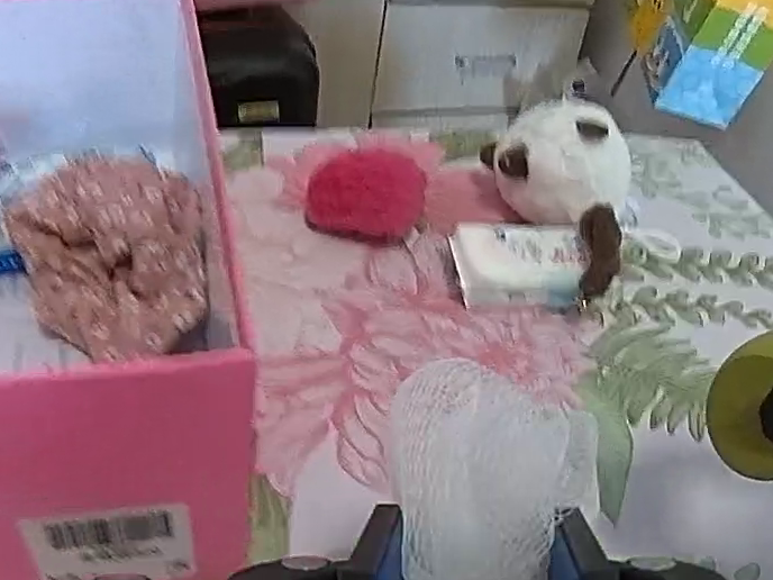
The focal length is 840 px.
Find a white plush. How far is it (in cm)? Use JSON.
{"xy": [561, 159], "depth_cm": 42.5}
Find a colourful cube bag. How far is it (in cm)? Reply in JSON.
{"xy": [719, 25], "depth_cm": 84.1}
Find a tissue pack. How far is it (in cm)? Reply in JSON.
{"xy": [512, 265], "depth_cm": 40.3}
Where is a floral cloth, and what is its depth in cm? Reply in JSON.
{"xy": [114, 262], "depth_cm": 31.0}
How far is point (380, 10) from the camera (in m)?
1.128
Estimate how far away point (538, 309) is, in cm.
41.3
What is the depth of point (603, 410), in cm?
36.7
